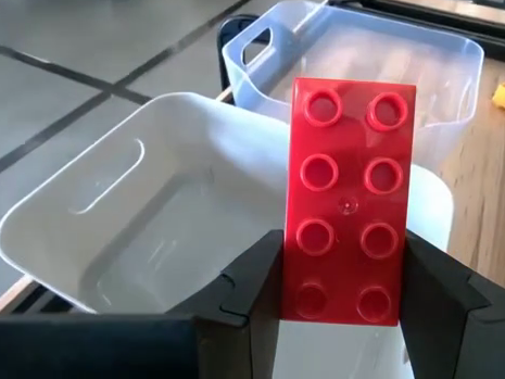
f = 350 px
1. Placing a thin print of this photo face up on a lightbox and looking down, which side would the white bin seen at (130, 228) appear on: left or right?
Left.
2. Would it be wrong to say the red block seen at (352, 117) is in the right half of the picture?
No.
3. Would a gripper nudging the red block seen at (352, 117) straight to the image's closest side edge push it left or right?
Right.
